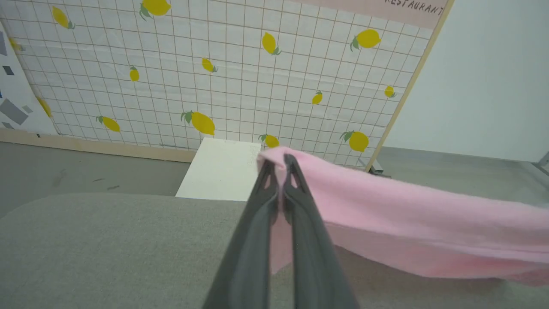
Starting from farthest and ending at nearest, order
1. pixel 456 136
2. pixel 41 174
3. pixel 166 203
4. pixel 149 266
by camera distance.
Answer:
pixel 456 136 > pixel 41 174 > pixel 166 203 > pixel 149 266

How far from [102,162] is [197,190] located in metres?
0.507

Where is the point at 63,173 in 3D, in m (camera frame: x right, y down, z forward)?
(-0.772, 0.102, 0.754)

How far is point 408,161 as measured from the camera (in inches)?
41.91

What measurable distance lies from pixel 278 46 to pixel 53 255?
625mm

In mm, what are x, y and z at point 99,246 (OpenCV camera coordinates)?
(-209, 121, 247)

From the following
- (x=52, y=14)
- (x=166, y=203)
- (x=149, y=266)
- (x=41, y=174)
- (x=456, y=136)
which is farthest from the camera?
(x=456, y=136)

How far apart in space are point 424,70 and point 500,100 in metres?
0.446

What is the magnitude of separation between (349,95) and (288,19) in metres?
0.303

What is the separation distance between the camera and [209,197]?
22.97 inches

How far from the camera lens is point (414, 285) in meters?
0.246

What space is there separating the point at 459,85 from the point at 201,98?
1034 millimetres

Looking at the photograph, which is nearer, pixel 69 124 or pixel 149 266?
pixel 149 266

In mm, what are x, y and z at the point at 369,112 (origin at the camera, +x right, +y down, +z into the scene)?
(341, -119, 730)

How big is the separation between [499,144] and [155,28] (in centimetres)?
161.6

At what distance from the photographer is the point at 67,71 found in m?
0.639

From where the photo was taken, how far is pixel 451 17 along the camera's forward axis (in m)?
0.703

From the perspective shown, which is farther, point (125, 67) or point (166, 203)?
point (125, 67)

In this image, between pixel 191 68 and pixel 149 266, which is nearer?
pixel 149 266

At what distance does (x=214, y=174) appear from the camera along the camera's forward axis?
2.153 feet

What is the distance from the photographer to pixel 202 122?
75.7cm

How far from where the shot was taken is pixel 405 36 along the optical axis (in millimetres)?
592

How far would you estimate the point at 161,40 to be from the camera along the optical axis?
0.595 metres
